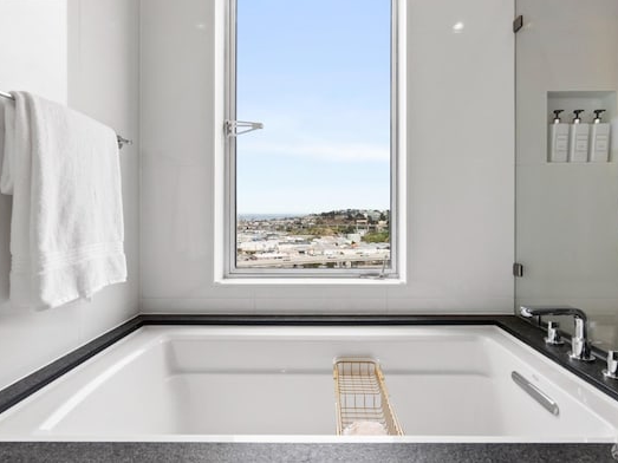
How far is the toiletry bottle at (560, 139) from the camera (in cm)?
141.6
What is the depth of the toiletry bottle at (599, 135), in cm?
120.7
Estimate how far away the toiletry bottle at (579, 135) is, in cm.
130.4
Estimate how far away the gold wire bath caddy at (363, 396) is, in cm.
139.4
